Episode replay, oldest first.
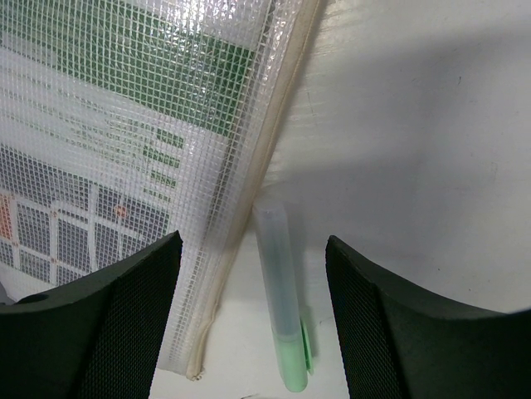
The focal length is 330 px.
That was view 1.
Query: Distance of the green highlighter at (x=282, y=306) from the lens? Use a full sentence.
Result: Relative to the camera, the green highlighter at (x=282, y=306) sits at a depth of 170 mm.
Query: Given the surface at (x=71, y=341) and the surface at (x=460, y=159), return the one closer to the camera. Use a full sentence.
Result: Between the surface at (x=71, y=341) and the surface at (x=460, y=159), the one that comes first in depth is the surface at (x=71, y=341).
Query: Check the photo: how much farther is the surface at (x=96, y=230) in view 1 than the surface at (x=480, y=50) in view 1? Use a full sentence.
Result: Subtracting the depth of the surface at (x=480, y=50) in view 1 from that of the surface at (x=96, y=230) in view 1 gives 66 mm.
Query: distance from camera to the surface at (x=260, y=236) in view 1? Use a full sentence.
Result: The surface at (x=260, y=236) in view 1 is at a depth of 158 mm.
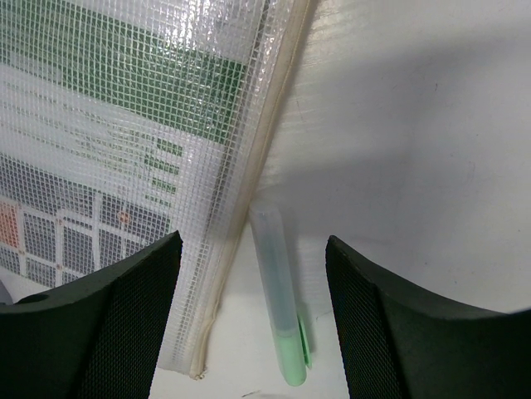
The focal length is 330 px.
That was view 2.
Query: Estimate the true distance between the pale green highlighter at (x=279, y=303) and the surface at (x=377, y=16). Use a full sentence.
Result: Measured in 3D, the distance from the pale green highlighter at (x=279, y=303) to the surface at (x=377, y=16) is 145 mm.
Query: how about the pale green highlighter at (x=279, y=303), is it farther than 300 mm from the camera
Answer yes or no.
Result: no
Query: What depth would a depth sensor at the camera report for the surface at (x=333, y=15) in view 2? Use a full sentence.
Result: The distance from the camera to the surface at (x=333, y=15) in view 2 is 135 mm.
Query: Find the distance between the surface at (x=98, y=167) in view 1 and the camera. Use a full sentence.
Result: The distance between the lens and the surface at (x=98, y=167) in view 1 is 168 mm.
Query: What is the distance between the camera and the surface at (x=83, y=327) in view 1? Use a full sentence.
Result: From where the picture was taken, the surface at (x=83, y=327) in view 1 is about 72 mm away.
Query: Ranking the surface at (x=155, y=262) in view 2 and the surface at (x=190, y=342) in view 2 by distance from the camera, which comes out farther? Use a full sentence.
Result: Measured from the camera, the farther of the surface at (x=155, y=262) in view 2 and the surface at (x=190, y=342) in view 2 is the surface at (x=190, y=342) in view 2.
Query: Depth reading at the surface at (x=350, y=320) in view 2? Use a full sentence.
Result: Measured from the camera, the surface at (x=350, y=320) in view 2 is 106 mm away.
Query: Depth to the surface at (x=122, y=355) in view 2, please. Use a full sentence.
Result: The camera is separated from the surface at (x=122, y=355) in view 2 by 91 mm.
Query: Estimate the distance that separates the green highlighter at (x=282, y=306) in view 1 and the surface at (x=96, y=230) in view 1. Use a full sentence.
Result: Between the green highlighter at (x=282, y=306) in view 1 and the surface at (x=96, y=230) in view 1, the distance is 115 mm.
